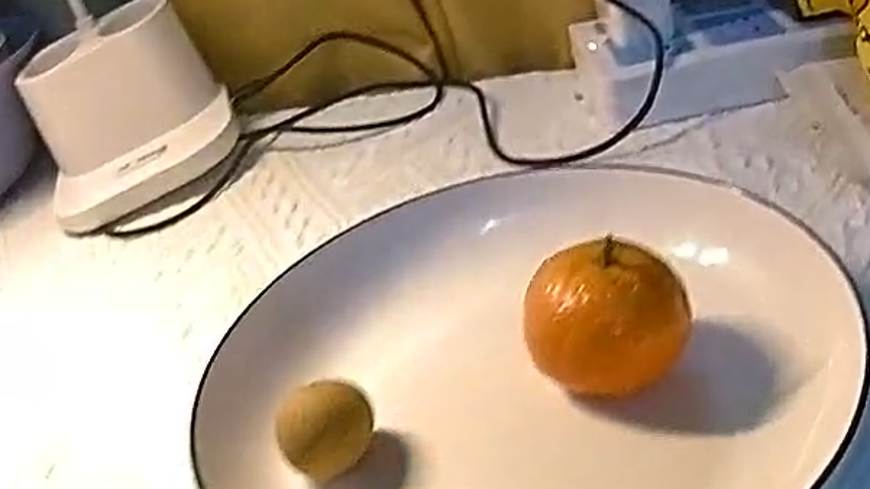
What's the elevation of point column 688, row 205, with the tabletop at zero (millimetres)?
Its height is 23 mm.
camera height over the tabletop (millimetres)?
The camera is at 176 mm.
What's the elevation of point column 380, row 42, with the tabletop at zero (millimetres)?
It's 21 mm up.
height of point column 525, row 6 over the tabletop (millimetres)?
Its height is 33 mm.
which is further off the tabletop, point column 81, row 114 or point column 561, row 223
Point column 81, row 114 is higher.
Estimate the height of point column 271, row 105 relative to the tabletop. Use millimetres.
Its height is 0 mm.
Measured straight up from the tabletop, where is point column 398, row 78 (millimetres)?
Its height is 0 mm.
